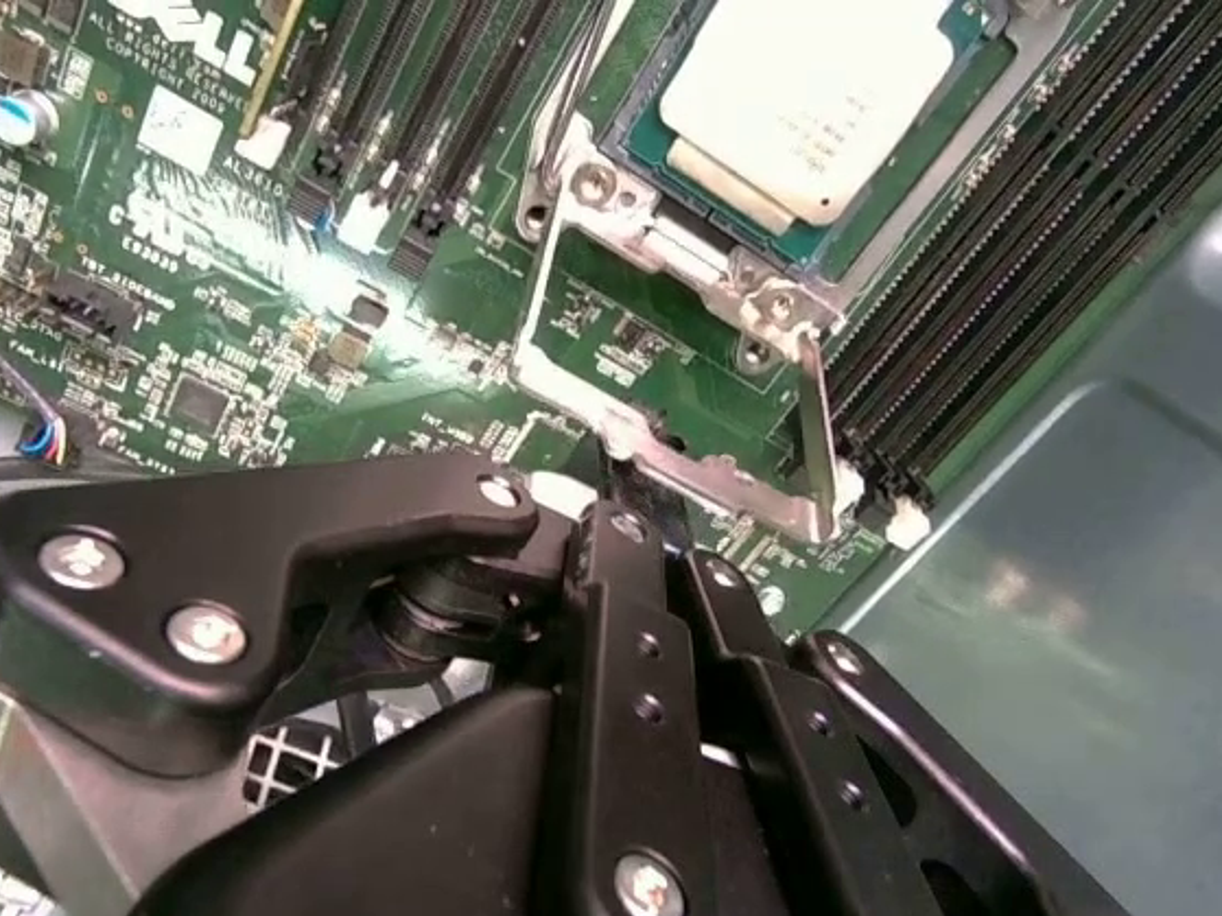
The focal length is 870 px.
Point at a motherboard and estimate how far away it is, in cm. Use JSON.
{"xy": [248, 228], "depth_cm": 17.3}
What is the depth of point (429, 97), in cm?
15.8
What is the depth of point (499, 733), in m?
0.08
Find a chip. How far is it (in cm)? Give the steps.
Location: (200, 405)
Edges: (174, 393), (224, 414)
Apparent size = sqrt((224 - 174)^2 + (414 - 393)^2) = 54 px
Actual size ≈ 1.2 cm
Distance from the camera = focal length * actual size / apparent size = 870 * 1.2 / 54 = 19.3 cm
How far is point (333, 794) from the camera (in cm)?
6.8
